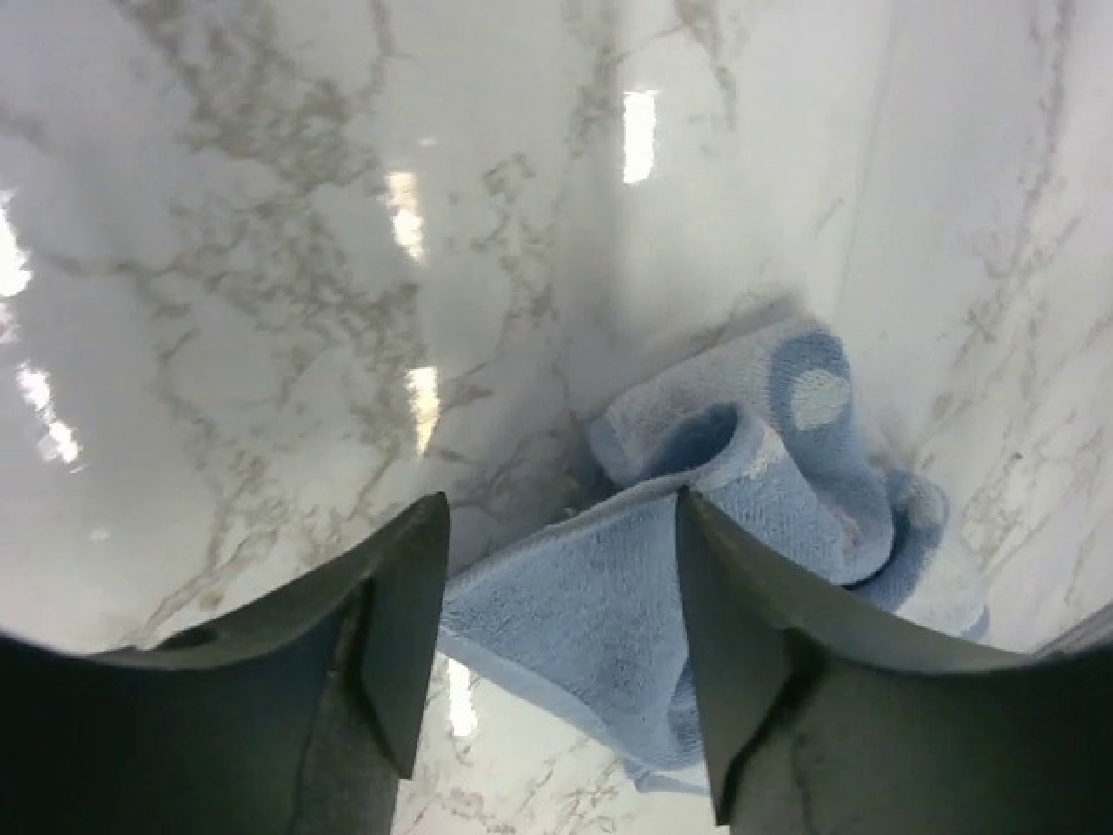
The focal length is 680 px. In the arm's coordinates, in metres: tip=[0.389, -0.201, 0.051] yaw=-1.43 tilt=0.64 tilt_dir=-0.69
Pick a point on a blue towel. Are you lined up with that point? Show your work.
Blue towel: pixel (569, 618)
Spot straight below the gripper: (488, 431)
Gap right in the picture: about 0.012 m
Gap up in the picture: about -0.052 m
Picture right, in the arm's axes = (cos(yaw), sin(yaw)) = (cos(-1.43), sin(-1.43)) = (0.140, -0.990)
Picture up, in the arm's axes = (-sin(yaw), cos(yaw)) = (0.990, 0.140)
Move = gap right * picture right + gap up * picture up = 0.012 * (0.140, -0.990) + (-0.052) * (0.990, 0.140) = (-0.050, -0.019) m
Target = tip + move = (0.389, -0.201) + (-0.050, -0.019) = (0.339, -0.220) m
Distance to move = sqrt((-0.050)^2 + (-0.019)^2) = 0.053 m
Lined up (within 0.02 m)? 0.053 >= 0.02, so no
